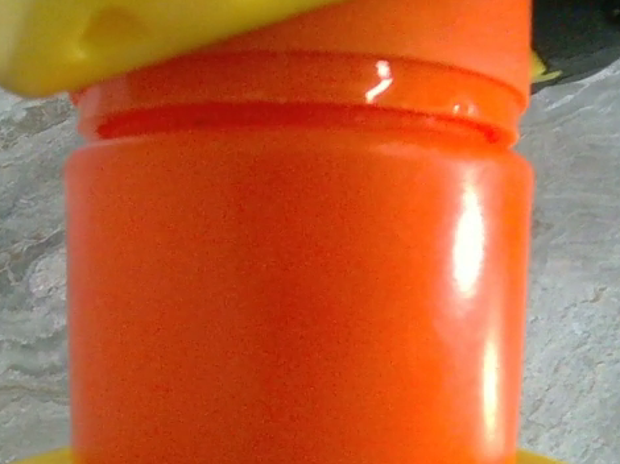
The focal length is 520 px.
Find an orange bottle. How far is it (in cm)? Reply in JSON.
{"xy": [301, 194], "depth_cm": 4.6}
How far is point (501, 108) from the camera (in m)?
0.05
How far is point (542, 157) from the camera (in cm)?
30.7
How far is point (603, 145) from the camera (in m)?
0.31
